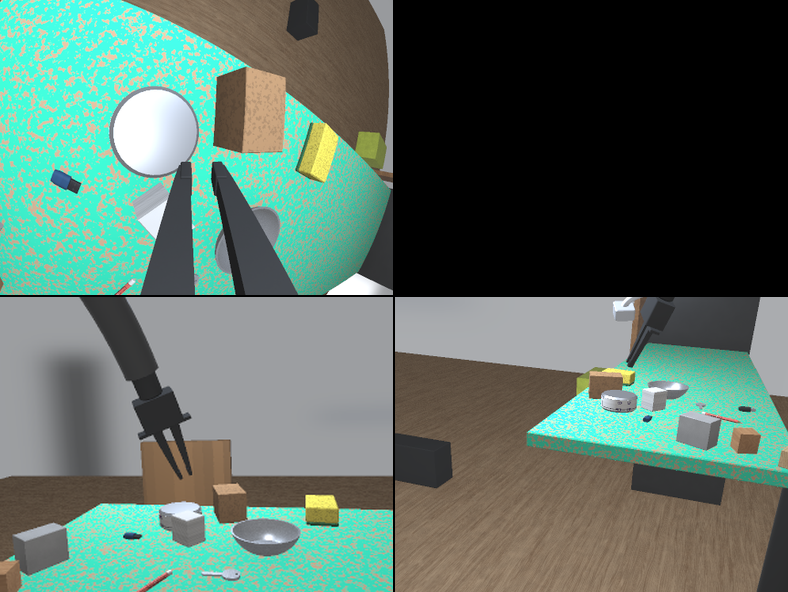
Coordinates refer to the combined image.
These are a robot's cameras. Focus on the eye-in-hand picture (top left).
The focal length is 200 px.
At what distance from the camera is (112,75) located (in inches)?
7.20

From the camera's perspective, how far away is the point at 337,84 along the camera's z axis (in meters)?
1.777

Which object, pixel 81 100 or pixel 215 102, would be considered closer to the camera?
pixel 81 100

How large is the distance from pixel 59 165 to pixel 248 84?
8.10 inches

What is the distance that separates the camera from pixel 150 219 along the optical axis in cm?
17.1

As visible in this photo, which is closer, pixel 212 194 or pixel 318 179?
pixel 212 194

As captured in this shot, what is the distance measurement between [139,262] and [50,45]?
0.273 metres

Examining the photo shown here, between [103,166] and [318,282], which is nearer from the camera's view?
[103,166]

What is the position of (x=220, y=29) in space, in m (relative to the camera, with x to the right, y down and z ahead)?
(0.166, -0.764, 1.151)

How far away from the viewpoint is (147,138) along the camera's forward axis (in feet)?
0.566

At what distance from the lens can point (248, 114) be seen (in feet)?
0.599

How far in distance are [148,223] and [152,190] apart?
0.145ft

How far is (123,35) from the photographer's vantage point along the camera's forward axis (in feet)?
0.591

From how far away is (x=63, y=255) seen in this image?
18.2cm

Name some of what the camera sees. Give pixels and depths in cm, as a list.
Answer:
- can (154, 132): 17.4 cm
- box (250, 111): 18.2 cm
- plug (65, 181): 16.9 cm
- block (151, 208): 17.4 cm
- sponge (317, 152): 27.9 cm

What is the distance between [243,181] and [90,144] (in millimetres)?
196

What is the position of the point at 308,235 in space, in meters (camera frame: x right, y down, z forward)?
(0.244, 0.194, 0.366)

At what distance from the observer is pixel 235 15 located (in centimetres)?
118.1
